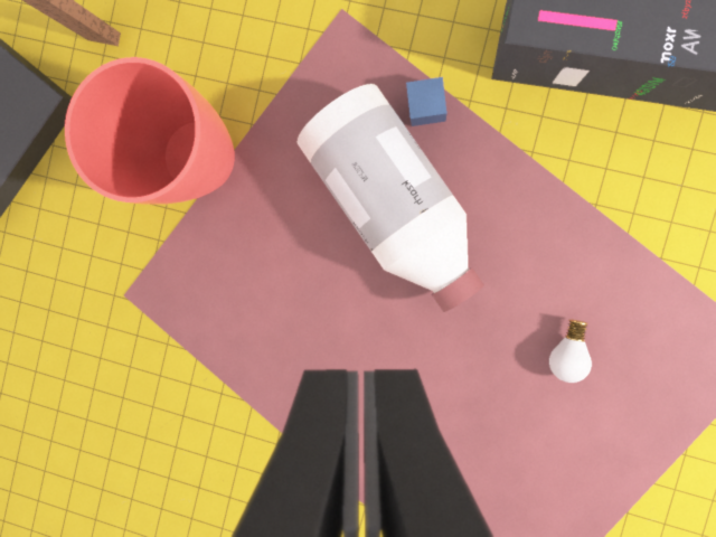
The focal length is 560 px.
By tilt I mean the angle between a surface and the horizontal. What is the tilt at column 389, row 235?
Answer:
Approx. 28 degrees.
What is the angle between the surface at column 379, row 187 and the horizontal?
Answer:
Approx. 6 degrees.
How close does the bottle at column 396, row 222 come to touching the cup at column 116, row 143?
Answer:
Approx. 0.044 m.
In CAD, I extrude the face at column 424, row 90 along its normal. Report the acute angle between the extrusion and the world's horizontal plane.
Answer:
Approx. 90 degrees.
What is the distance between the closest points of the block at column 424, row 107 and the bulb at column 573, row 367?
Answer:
Approx. 0.150 m.
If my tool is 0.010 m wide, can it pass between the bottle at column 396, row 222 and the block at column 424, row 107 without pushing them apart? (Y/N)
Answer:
N.
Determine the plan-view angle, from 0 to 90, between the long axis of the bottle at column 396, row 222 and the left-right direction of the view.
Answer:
Approx. 55 degrees.
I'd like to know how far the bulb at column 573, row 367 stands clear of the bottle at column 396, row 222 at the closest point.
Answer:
Approx. 0.061 m.
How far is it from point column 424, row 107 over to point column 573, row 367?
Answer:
Approx. 0.185 m.
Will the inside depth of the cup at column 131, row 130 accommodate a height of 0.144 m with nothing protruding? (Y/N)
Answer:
N.
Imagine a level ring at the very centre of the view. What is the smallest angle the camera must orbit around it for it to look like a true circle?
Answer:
Approx. 8 degrees.
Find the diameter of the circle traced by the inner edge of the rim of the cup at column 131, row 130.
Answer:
Approx. 0.073 m.
